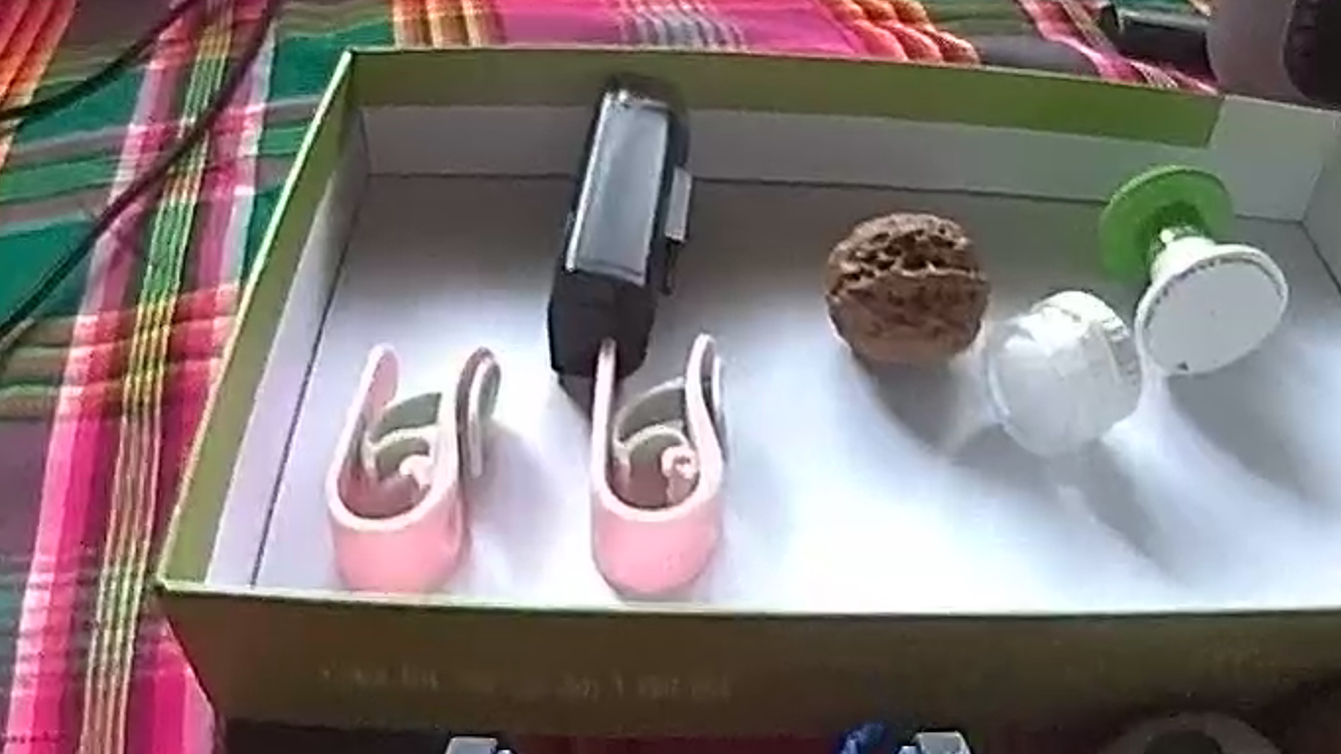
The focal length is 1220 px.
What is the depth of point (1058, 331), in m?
0.210
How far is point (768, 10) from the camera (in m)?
0.345
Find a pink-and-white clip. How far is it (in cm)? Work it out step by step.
Pixel: (654, 443)
Edges: (591, 464), (725, 464)
Apparent size = 725 - 591 = 134 px
True size ≈ 2.3 cm
Distance = focal length · true size / apparent size = 1220 · 2.3 / 134 = 20.9 cm
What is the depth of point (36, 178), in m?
0.273
